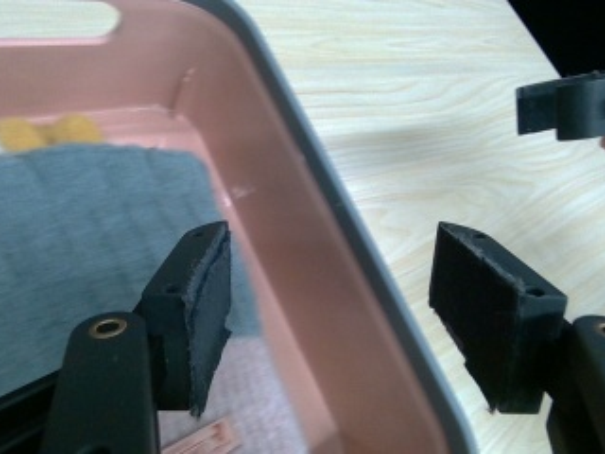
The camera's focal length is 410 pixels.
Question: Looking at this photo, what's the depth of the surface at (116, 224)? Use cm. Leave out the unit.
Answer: 16.2

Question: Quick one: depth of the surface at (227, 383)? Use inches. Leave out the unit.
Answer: 8.4

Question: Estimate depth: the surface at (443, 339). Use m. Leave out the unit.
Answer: 0.291

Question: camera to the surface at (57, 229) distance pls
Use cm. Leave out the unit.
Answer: 15.7

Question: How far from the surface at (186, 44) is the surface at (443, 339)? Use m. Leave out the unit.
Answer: 0.252

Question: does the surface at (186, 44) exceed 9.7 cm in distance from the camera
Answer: yes

